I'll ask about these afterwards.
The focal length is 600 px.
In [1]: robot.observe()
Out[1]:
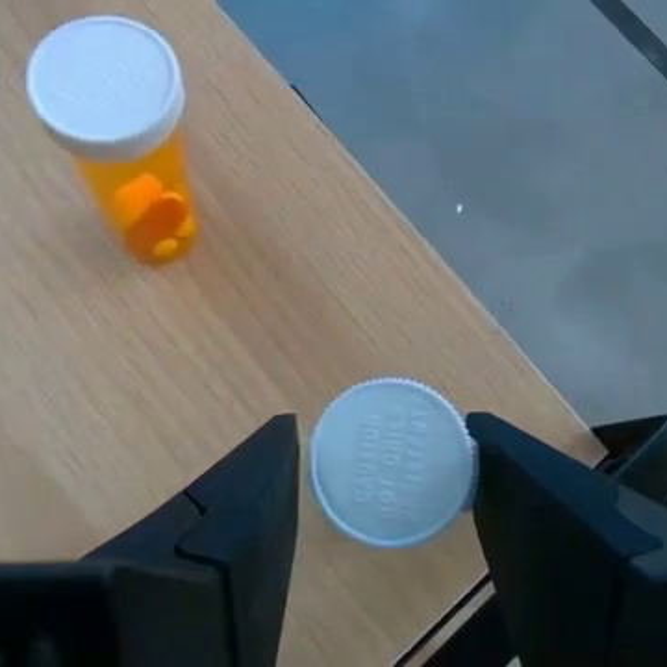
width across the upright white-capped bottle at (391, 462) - 26 millimeters
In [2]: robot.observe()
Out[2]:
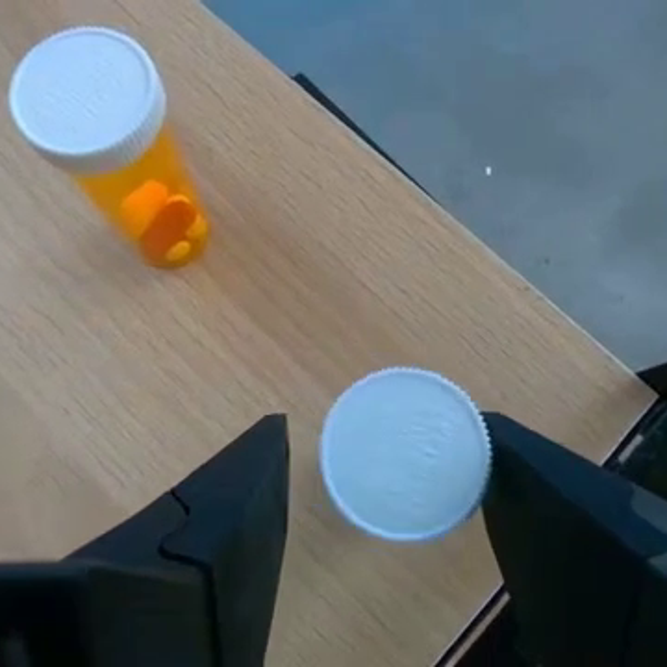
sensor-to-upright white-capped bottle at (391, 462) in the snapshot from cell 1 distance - 94 millimeters
